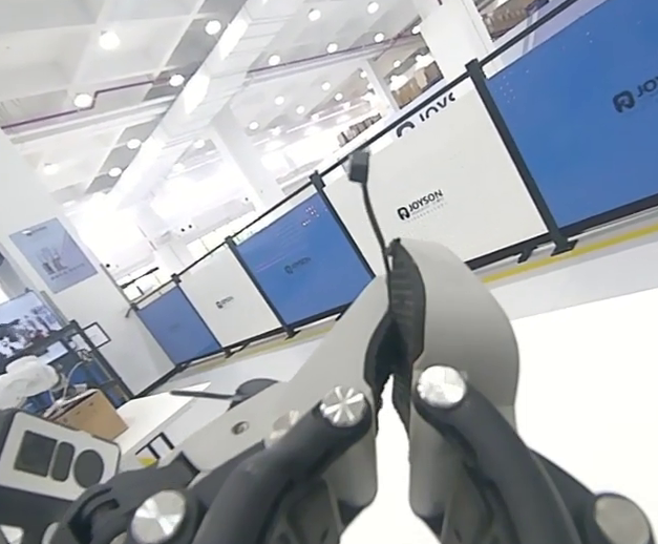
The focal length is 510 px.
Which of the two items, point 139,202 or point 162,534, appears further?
point 139,202

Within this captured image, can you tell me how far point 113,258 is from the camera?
6094 mm

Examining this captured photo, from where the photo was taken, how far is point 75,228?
5557 millimetres

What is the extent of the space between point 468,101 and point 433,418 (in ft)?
8.71

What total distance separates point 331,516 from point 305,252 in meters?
3.71

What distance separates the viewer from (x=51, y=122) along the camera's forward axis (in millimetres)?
5813

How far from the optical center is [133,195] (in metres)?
6.16

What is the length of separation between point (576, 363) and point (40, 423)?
1.400ft

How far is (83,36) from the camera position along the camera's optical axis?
5489 mm

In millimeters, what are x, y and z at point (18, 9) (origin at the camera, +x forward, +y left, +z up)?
(5217, 2974, 2576)

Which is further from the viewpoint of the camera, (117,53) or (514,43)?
(117,53)

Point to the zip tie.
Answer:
(370, 205)

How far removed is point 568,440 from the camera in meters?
0.35

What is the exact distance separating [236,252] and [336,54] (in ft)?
11.01

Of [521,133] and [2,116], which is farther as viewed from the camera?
[2,116]

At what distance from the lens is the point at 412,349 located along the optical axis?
10.4 cm

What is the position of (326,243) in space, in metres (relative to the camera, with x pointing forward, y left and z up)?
(3.595, -0.045, 0.213)

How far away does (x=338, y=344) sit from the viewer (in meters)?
0.10
